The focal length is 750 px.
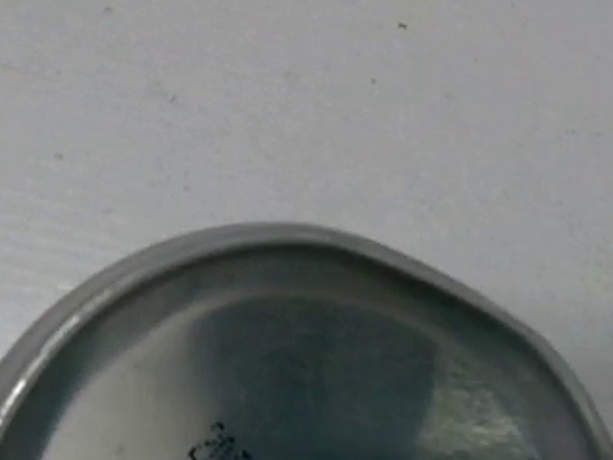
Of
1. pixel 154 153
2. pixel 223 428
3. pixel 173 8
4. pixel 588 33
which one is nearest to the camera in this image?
pixel 223 428

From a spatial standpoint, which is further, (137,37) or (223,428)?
(137,37)

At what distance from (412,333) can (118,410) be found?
3.2cm

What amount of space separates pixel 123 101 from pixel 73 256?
0.156 feet

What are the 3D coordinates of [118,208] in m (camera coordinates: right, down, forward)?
(-0.049, -0.005, 0.197)

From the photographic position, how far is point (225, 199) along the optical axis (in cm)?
20.4

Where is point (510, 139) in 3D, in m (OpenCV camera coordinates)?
(0.061, -0.026, 0.232)

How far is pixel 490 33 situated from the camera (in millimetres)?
247

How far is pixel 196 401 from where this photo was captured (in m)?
0.075

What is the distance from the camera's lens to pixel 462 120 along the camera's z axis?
9.10 inches

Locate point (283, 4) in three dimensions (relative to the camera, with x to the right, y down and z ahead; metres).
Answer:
(-0.007, -0.067, 0.235)

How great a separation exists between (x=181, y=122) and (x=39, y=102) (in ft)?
0.125

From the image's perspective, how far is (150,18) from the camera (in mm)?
223

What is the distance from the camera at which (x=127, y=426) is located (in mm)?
72

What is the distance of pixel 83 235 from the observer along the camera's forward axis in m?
0.192

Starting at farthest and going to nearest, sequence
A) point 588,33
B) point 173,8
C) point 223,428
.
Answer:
point 588,33 > point 173,8 > point 223,428

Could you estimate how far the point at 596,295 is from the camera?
21.7 cm

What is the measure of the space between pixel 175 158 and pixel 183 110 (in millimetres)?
15

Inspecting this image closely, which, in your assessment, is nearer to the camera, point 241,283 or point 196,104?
point 241,283

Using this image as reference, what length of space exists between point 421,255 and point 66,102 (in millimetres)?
105

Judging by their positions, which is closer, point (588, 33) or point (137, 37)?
point (137, 37)

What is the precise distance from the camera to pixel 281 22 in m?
0.232

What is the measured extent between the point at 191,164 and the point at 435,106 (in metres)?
0.076
